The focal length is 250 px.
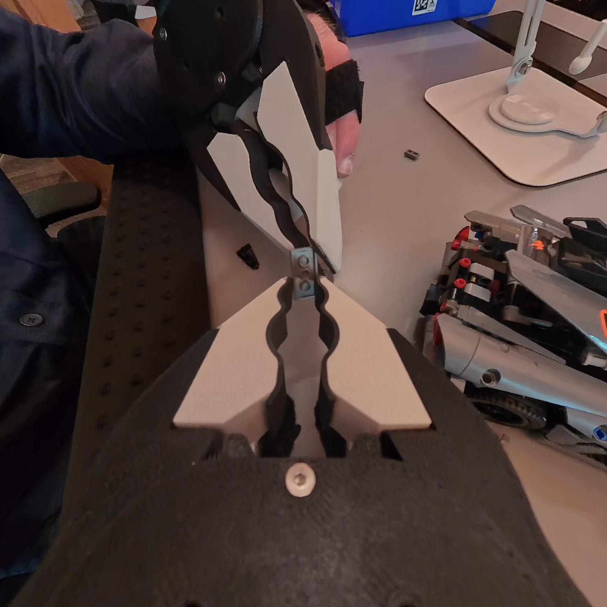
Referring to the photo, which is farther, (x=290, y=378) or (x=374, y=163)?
(x=374, y=163)

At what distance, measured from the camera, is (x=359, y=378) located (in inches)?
2.97

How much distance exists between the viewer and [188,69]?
0.442 ft

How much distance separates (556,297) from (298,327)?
0.509ft

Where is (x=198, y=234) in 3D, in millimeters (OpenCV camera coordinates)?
(-108, -71, 262)

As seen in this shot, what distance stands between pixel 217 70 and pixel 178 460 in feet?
0.553

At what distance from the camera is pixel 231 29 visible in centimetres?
11.8

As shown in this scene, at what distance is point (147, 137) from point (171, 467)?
354 mm

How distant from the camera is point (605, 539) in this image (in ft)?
0.449

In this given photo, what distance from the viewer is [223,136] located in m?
0.144

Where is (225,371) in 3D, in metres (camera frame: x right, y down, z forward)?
(-0.023, 0.021, 0.077)

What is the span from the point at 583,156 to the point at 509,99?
0.116 metres

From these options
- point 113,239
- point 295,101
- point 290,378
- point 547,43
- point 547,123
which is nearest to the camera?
point 295,101

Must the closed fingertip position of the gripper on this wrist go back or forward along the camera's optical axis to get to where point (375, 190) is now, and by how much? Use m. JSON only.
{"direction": "forward", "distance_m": 0.129}

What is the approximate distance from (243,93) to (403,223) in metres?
0.180

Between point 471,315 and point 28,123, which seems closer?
point 471,315

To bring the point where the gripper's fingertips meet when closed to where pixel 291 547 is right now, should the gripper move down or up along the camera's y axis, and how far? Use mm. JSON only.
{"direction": "down", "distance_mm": 54}

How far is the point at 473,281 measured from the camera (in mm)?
154

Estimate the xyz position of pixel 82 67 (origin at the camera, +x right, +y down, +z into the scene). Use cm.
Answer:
(-21.8, -23.3, 25.1)

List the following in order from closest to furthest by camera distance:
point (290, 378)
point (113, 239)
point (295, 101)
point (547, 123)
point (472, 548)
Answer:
point (472, 548) < point (295, 101) < point (290, 378) < point (113, 239) < point (547, 123)

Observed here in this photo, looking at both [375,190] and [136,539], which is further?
[375,190]

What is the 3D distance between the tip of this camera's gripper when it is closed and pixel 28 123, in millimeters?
365

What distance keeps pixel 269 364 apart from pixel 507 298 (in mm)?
151

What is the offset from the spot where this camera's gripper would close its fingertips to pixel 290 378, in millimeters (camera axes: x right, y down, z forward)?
(-11, 72, 41)

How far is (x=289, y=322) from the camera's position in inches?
8.51

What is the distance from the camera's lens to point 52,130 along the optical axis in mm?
282

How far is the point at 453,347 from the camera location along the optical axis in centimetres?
12.9
